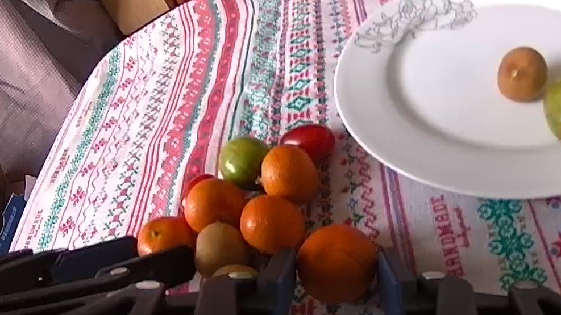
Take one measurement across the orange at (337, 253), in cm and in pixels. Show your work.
Actual size ≈ 2.8 cm
Edge pixels: (337, 224), (337, 303)
Size in pixels = 303 − 224 = 79 px
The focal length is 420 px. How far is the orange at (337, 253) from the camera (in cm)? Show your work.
Distance from the camera = focal length × actual size / size in pixels = 420 × 2.8 / 79 = 14.9 cm
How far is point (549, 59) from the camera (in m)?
0.218
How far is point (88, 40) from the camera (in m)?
0.503
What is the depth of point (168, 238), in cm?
19.3
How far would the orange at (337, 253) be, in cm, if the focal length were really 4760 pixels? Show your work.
Distance from the camera = focal length × actual size / size in pixels = 4760 × 2.8 / 79 = 168.7 cm
